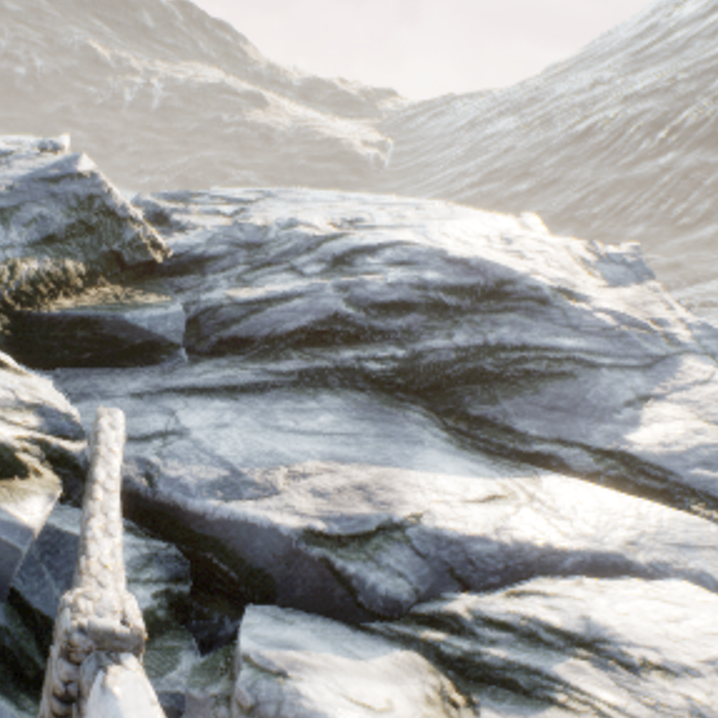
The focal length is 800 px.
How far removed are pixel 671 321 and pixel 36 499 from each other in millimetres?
15268

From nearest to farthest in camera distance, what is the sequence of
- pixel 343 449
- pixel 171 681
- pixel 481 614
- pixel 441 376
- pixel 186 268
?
pixel 171 681 < pixel 481 614 < pixel 343 449 < pixel 441 376 < pixel 186 268

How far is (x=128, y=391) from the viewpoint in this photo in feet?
46.7

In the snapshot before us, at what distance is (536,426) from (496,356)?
5.93 feet

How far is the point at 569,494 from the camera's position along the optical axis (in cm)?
1393

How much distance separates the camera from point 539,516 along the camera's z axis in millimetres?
12876

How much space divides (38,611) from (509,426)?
953 centimetres

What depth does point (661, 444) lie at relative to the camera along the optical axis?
52.2 feet

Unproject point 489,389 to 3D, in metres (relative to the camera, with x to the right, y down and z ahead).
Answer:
(2.46, 0.59, 16.69)

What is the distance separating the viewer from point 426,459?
13777mm

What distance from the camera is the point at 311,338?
52.8 ft

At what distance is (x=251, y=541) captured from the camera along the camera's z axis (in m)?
11.0

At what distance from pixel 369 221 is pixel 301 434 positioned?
8761mm

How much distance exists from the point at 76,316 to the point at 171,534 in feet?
16.9

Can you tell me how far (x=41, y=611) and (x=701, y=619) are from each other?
785 cm

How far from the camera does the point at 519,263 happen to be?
63.4 feet

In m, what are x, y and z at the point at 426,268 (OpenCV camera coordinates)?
(1.38, -2.01, 18.29)

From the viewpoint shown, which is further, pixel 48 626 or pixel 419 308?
pixel 419 308

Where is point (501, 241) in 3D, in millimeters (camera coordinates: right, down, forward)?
(3371, -2928, 20775)

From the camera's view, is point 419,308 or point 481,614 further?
point 419,308

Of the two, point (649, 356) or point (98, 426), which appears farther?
point (649, 356)

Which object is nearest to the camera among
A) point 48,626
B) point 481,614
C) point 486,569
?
point 48,626

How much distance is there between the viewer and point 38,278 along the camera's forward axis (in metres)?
14.5
